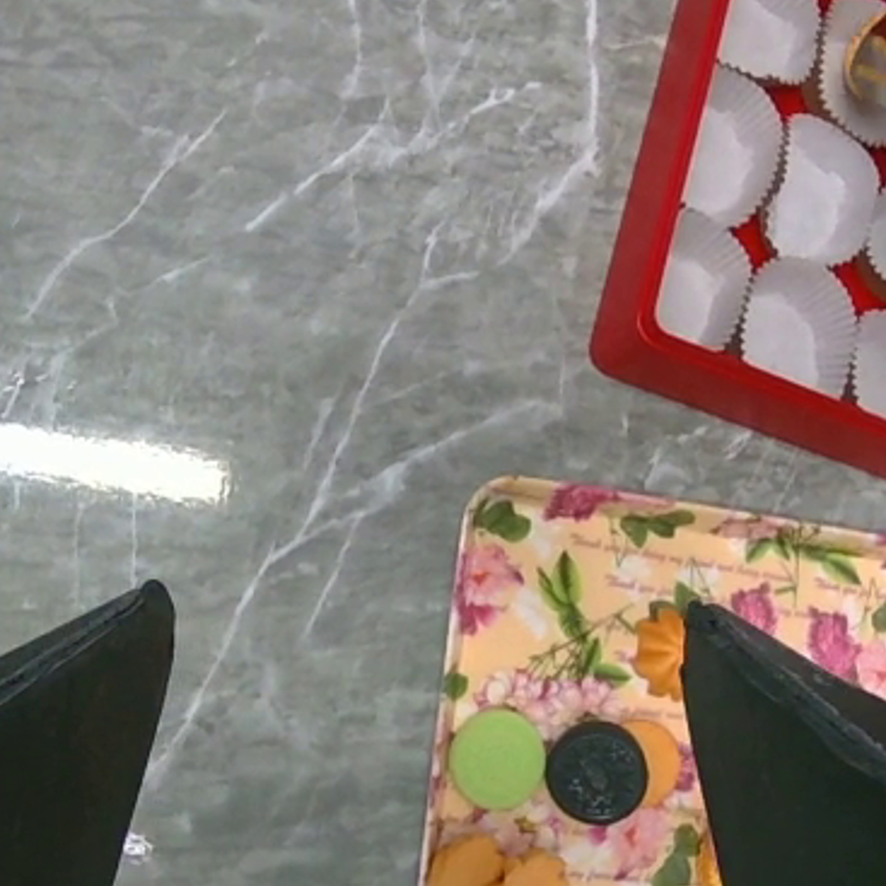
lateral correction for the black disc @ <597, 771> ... right
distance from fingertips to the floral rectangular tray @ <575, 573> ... 305 mm
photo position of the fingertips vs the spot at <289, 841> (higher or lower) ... higher
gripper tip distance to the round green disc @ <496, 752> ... 287 mm
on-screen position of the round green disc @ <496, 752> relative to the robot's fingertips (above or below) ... below
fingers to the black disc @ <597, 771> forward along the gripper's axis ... 96 mm
